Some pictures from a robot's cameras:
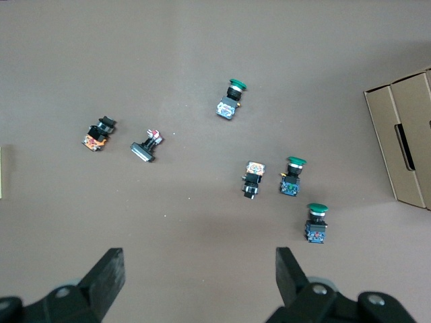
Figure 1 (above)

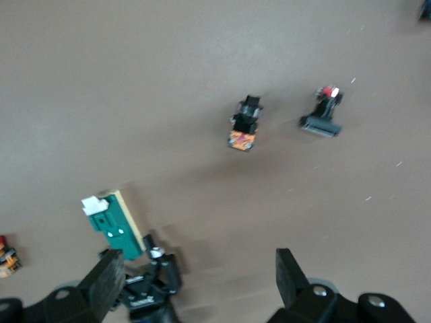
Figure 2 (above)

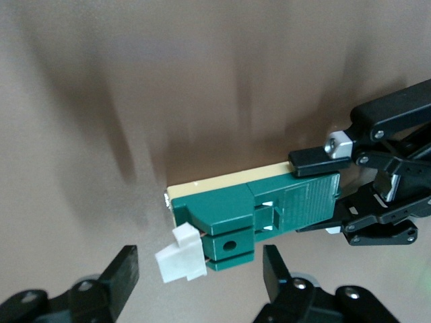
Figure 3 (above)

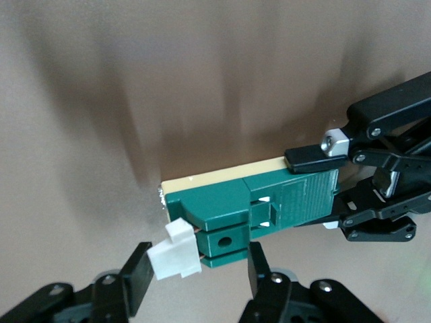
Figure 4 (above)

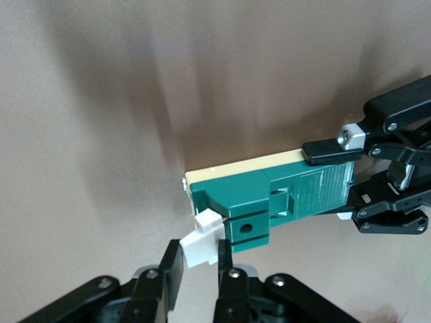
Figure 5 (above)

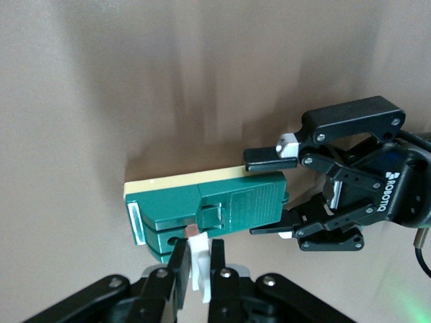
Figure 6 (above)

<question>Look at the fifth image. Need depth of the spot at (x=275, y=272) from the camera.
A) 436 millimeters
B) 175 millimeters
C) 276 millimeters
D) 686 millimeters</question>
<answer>C) 276 millimeters</answer>
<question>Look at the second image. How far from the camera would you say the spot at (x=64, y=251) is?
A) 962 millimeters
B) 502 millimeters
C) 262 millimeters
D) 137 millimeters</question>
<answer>B) 502 millimeters</answer>
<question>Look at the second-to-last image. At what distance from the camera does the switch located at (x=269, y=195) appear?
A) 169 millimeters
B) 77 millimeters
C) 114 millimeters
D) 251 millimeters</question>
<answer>A) 169 millimeters</answer>
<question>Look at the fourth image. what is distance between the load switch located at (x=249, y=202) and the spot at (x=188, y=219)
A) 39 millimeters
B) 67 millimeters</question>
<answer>A) 39 millimeters</answer>
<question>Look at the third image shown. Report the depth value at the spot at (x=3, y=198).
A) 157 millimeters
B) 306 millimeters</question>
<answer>A) 157 millimeters</answer>
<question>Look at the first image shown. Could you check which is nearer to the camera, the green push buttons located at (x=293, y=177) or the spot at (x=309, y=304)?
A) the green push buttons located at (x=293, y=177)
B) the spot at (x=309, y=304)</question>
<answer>B) the spot at (x=309, y=304)</answer>
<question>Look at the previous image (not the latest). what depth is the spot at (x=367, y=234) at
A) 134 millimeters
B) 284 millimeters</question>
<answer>B) 284 millimeters</answer>
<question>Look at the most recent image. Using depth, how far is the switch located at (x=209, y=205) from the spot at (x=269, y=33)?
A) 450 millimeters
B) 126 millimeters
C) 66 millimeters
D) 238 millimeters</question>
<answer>B) 126 millimeters</answer>
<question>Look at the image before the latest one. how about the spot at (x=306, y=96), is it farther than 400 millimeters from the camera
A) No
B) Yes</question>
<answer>A) No</answer>
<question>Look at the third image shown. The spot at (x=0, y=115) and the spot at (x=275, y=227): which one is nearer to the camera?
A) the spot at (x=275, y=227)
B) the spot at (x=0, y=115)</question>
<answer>B) the spot at (x=0, y=115)</answer>
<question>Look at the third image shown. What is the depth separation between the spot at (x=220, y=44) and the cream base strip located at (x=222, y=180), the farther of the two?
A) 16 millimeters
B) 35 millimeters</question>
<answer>B) 35 millimeters</answer>
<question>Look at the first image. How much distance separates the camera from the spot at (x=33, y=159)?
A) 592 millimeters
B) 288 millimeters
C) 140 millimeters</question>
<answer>A) 592 millimeters</answer>
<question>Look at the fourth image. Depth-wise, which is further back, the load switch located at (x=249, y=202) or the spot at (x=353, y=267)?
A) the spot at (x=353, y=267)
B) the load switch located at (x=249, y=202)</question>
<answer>A) the spot at (x=353, y=267)</answer>
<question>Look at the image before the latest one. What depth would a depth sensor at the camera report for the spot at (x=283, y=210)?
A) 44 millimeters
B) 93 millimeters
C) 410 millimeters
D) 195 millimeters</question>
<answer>D) 195 millimeters</answer>
